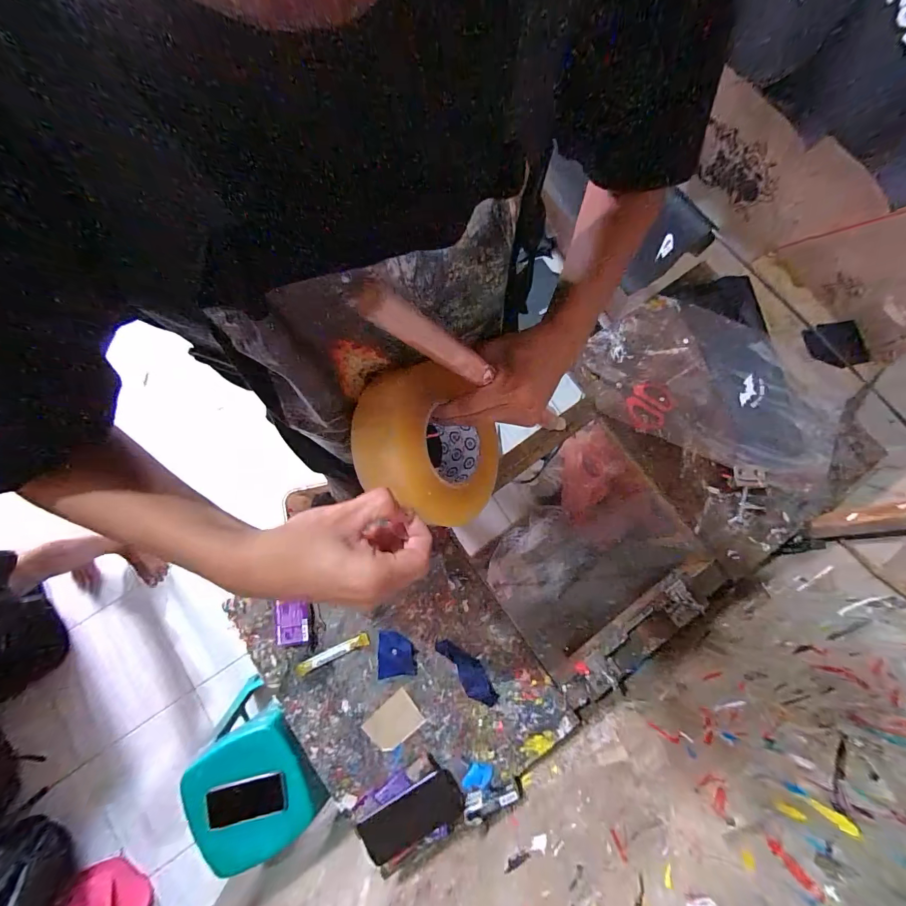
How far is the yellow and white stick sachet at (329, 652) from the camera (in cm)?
70.4
